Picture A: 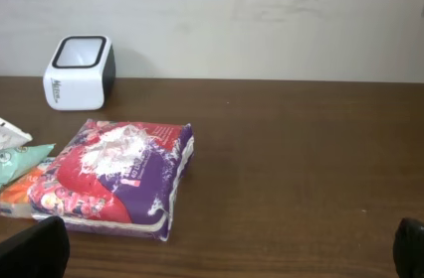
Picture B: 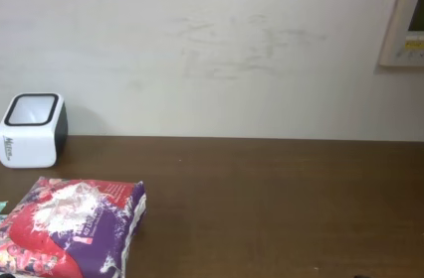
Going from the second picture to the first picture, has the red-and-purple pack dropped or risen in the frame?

Risen.

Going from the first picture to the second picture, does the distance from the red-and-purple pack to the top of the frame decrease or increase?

Increase.

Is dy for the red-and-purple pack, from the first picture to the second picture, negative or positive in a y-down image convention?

Positive.

